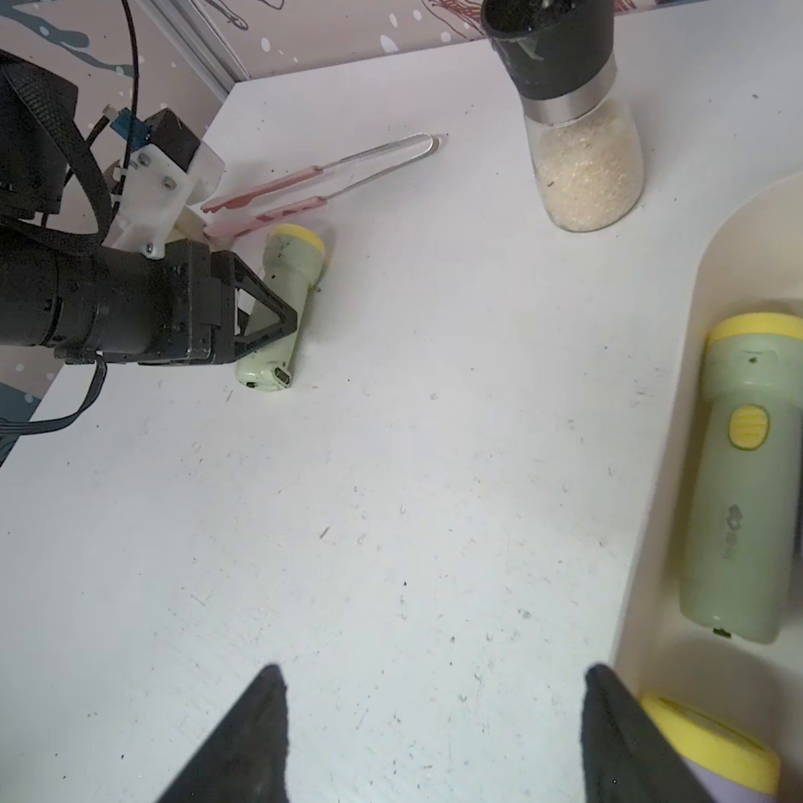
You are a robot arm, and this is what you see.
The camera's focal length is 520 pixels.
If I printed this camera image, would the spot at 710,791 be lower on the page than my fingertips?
Yes.
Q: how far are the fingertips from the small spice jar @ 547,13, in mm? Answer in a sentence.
The Euclidean distance from the gripper fingertips to the small spice jar @ 547,13 is 266 millimetres.
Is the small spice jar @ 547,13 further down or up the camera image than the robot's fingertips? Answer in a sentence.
In the camera image, the small spice jar @ 547,13 appears further up.
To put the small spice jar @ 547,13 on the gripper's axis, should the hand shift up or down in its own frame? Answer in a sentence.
For pointing at the small spice jar @ 547,13, the required vertical shift in the tool frame is up.
